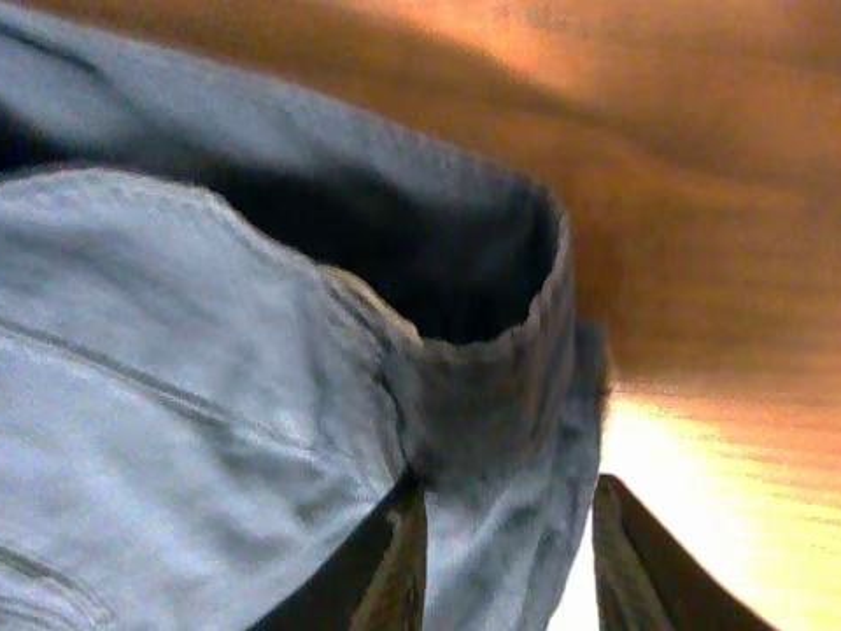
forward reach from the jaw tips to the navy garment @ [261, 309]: 4.0 cm.
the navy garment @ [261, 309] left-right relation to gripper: Left.
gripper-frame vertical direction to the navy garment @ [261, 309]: Up.
